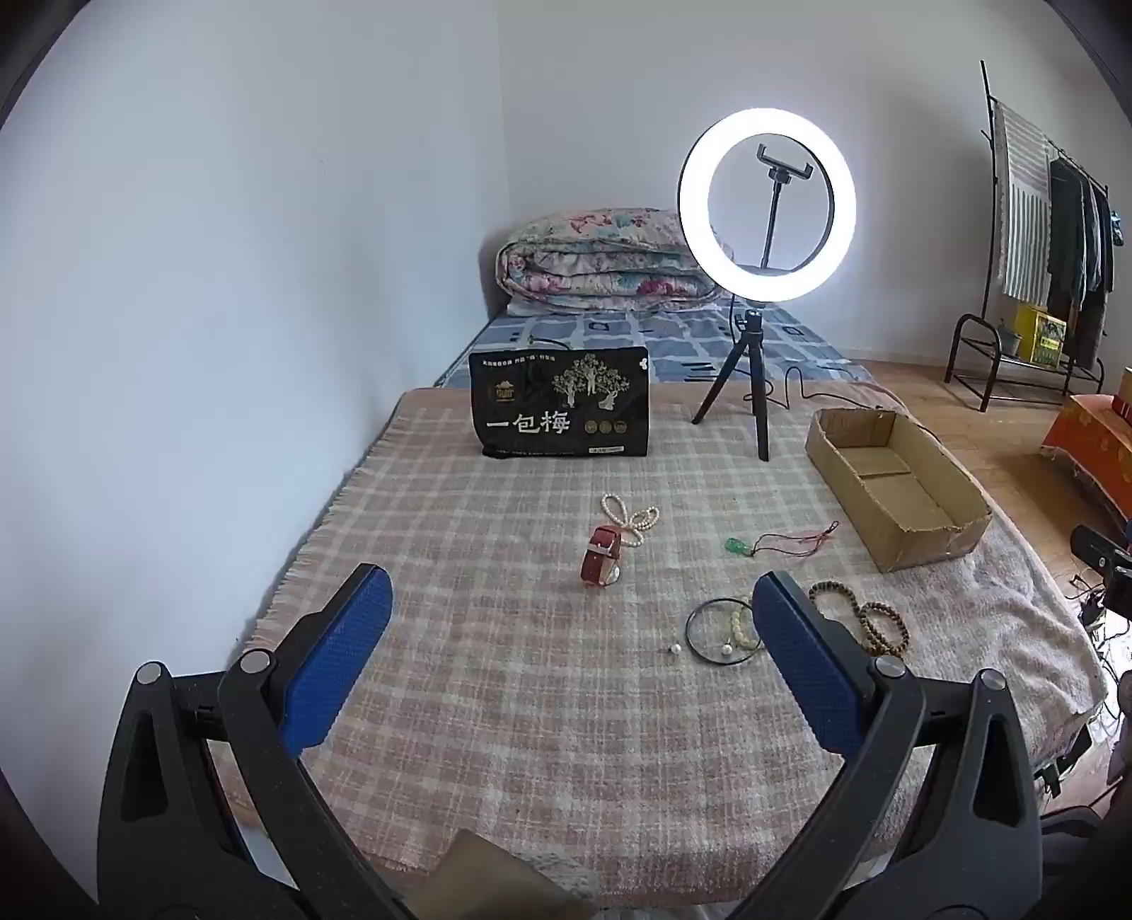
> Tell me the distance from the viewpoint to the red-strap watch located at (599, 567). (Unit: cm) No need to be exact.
37 centimeters
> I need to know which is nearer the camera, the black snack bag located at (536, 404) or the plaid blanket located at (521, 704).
The plaid blanket
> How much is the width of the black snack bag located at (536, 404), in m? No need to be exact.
0.14 meters
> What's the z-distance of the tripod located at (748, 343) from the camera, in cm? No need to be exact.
55 centimeters
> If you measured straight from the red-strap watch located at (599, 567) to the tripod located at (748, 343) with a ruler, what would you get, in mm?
377 millimeters
